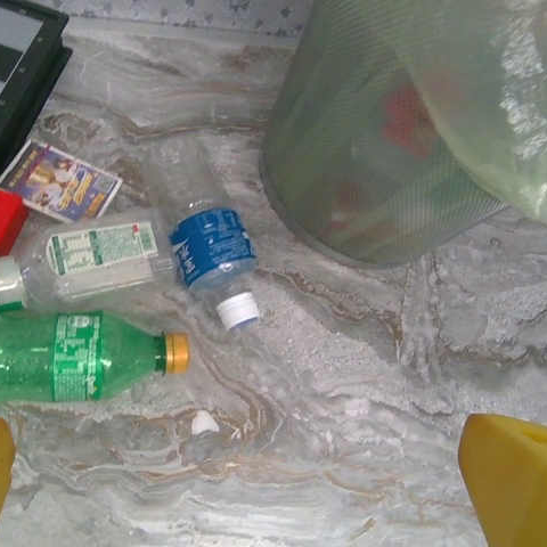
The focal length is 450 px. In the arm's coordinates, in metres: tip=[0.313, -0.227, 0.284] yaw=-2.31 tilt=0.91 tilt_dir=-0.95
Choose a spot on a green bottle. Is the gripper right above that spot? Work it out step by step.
Green bottle: pixel (60, 356)
Going straight down, the gripper lands at: (141, 472)
Gap right in the image ≈ -0.061 m
Gap up in the image ≈ 0.067 m
Image right, in the arm's axes = (cos(yaw), sin(yaw)) = (cos(-2.31), sin(-2.31)) = (-0.674, -0.739)
Image up, in the arm's axes = (-sin(yaw), cos(yaw)) = (0.739, -0.674)
Move = gap right × image right + gap up × image up = -0.061 × (-0.674, -0.739) + 0.067 × (0.739, -0.674) = (0.091, 0.000) m
Target = tip + move = (0.313, -0.227) + (0.091, 0.000) = (0.404, -0.227) m
Distance to move = √(0.091² + 0.000²) = 0.091 m
Lined up (within 0.02 m)? 0.091 ≥ 0.02, so no
